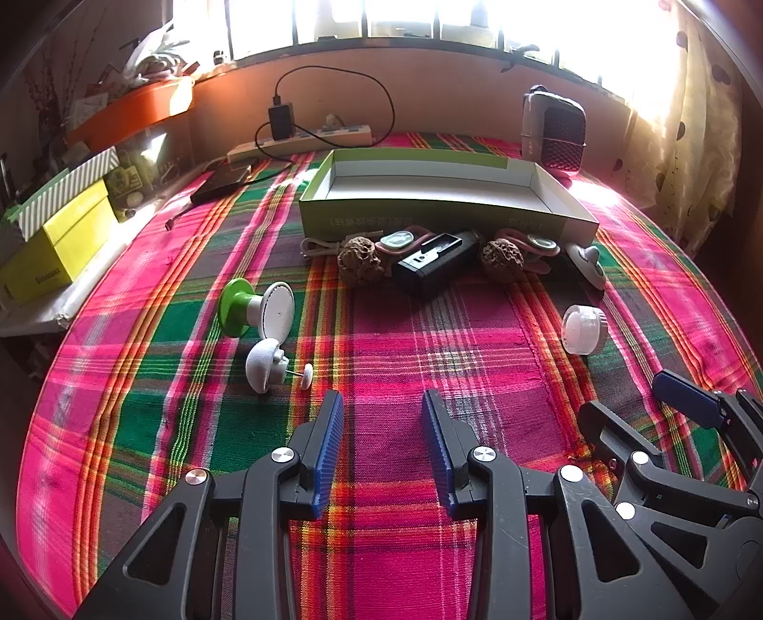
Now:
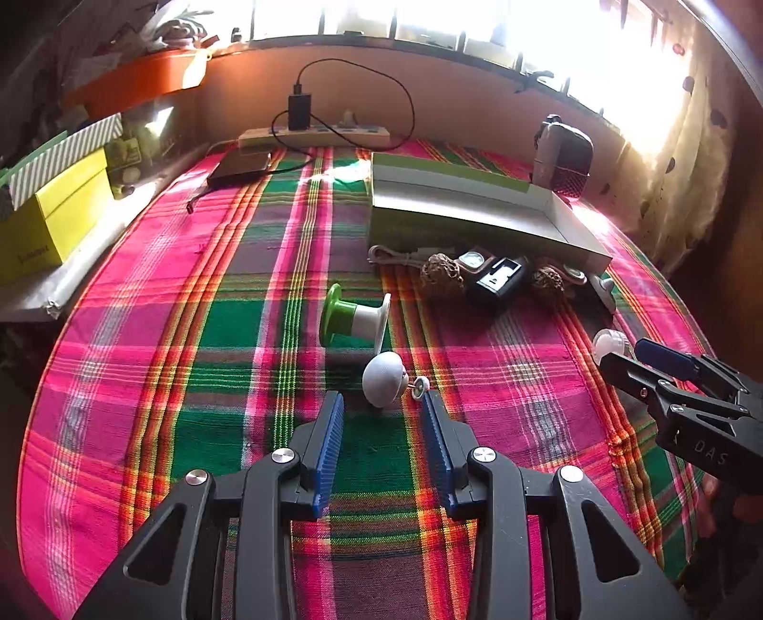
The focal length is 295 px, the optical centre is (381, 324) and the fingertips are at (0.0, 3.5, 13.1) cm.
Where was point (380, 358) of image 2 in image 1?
[256, 347]
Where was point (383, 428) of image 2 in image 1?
[268, 414]
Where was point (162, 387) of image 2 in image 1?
[121, 375]
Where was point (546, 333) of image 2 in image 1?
[497, 315]
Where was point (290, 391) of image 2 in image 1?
[202, 377]
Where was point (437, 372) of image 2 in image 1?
[337, 361]
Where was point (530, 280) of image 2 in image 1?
[479, 255]
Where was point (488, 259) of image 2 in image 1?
[421, 237]
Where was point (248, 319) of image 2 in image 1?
[189, 317]
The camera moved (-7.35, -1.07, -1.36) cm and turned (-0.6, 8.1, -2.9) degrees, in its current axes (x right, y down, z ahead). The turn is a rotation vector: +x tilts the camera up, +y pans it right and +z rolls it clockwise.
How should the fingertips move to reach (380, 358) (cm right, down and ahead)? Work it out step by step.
Match in image 1: (256, 347)
Lens distortion: small
Without the rotation = (256, 347) rotated by (0.6, -8.1, 2.9) degrees = (202, 338)
Disparity in x = 202 - 380 = -178 px
Pixels from centre = 202 - 381 = -179 px
Depth = (focal length * move right - pixels from centre * move ahead) / disparity = (295 * (-7.35) - (-179) * (-1.36)) / (-178) = (-2168.25 - 243.44) / (-178) = -2411.69 / (-178) = 13.5 cm
Right of the camera = (x - centre x) * depth / focal length = (380 - 381) * 13.5 / 295 = 0.0 cm
Down from the camera = (y - centre y) * depth / focal length = (358 - 324) * 13.5 / 295 = 1.6 cm
From the fingertips = (right, down, depth) - fingertips = (0.0, 1.6, 13.5) - (0.0, 3.5, 13.1) = (0.0, -1.9, 0.4) cm
Would closing now pinch that exact spot? maybe
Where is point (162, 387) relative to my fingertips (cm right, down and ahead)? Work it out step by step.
Match in image 1: (121, 375)
Lens distortion: too large to triangulate
Estimated depth ≈ 12.4 cm
Right of the camera ≈ -11.8 cm
Down from the camera ≈ 3.4 cm
From the fingertips = (right, down, depth) - fingertips = (-11.8, 3.4, 12.4) - (0.0, 3.5, 13.1) = (-11.8, -0.1, -0.7) cm
Would closing now pinch that exact spot? no
